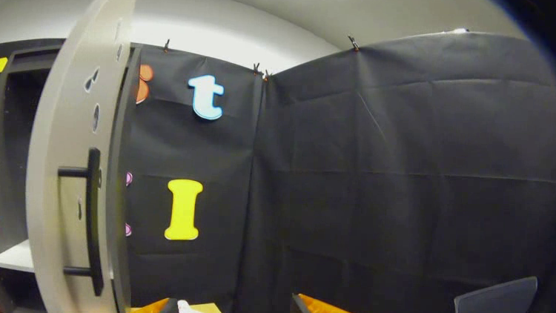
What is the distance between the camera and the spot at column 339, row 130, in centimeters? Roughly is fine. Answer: ~94 cm.
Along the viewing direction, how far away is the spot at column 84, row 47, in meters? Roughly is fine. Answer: ~0.14 m.
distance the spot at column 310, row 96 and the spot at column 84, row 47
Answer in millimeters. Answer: ~1023 mm.
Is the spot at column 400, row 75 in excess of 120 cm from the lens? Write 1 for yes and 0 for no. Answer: 0
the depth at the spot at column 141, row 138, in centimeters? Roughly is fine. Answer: ~83 cm.
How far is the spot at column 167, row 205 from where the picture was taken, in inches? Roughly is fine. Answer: ~34 in.
